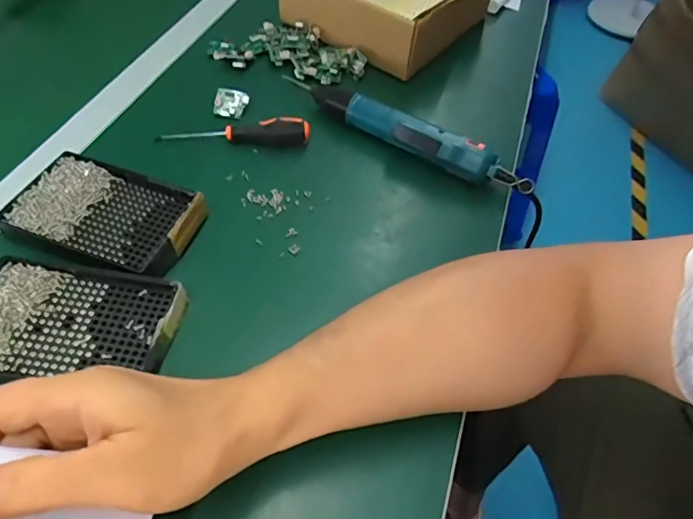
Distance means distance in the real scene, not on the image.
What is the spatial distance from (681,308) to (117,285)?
1.195 feet

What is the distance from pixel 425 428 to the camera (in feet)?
1.052

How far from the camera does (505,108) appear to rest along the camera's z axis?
0.754 m

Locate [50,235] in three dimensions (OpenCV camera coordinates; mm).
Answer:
(-233, -19, 388)

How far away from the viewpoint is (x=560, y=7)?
2.089 meters

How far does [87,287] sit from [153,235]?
2.51 inches

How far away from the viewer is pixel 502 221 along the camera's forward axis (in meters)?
0.478

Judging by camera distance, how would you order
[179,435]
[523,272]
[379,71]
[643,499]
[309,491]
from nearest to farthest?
[179,435] < [309,491] < [523,272] < [643,499] < [379,71]

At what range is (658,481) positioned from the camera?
40.3 cm

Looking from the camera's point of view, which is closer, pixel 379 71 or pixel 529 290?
pixel 529 290

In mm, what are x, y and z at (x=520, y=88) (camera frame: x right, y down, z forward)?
(263, -259, 744)

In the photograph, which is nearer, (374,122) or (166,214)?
(166,214)

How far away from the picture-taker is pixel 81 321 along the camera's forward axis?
0.349m

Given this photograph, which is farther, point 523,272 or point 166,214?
point 166,214

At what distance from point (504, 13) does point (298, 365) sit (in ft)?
2.107

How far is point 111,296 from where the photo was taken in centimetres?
36.2

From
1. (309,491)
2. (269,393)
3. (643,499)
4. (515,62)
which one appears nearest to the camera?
(269,393)

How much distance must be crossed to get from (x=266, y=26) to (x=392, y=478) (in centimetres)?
52.7

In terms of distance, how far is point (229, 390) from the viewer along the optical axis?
0.837ft

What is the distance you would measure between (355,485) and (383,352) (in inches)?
3.75

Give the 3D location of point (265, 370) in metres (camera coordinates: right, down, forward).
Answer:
(-0.044, 0.061, 0.268)

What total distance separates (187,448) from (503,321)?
0.645 ft

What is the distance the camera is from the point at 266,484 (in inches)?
11.91
